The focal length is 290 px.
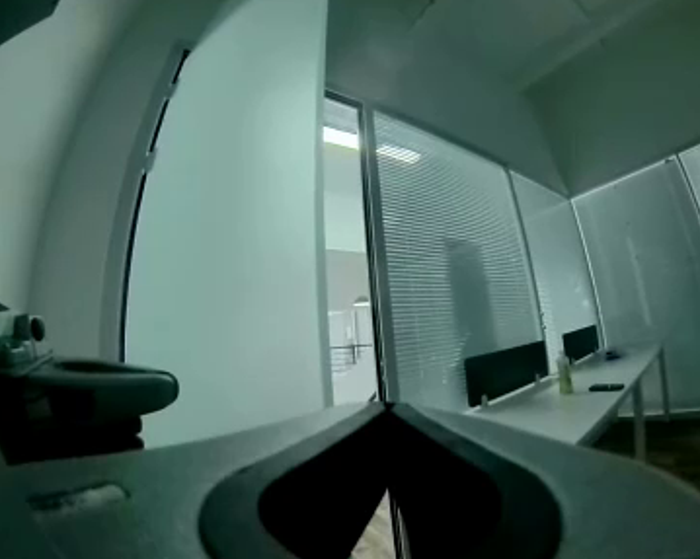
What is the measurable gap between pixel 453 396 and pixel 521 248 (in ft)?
3.704

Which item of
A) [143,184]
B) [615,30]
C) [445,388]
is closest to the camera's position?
[143,184]

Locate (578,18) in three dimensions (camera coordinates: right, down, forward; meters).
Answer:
(2.062, -2.435, 1.620)

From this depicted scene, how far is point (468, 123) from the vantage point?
1.755 meters

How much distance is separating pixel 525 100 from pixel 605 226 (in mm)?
1581

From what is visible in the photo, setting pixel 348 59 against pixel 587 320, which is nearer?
pixel 348 59

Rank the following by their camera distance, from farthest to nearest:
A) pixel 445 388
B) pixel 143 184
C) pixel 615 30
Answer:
1. pixel 615 30
2. pixel 445 388
3. pixel 143 184

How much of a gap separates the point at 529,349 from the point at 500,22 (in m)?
2.739

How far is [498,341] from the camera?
1.477 m

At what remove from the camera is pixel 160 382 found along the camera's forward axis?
0.178 meters

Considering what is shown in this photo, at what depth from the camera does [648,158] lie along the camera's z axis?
166.4 cm

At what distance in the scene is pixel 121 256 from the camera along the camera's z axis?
78.8 centimetres

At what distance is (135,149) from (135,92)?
0.252 meters

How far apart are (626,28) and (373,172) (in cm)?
322.6

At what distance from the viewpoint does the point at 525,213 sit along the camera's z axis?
1874 mm

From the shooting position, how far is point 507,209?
178.8 cm

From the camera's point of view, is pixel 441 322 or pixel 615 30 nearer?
pixel 441 322

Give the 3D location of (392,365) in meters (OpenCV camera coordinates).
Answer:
(0.163, 0.339, 1.130)

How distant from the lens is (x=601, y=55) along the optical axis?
181.0cm

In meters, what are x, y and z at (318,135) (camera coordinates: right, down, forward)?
(-0.029, -0.124, 0.237)

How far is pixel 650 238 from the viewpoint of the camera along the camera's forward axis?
1767 mm

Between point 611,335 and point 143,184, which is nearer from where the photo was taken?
point 143,184

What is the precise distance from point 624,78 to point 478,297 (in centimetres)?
274.5
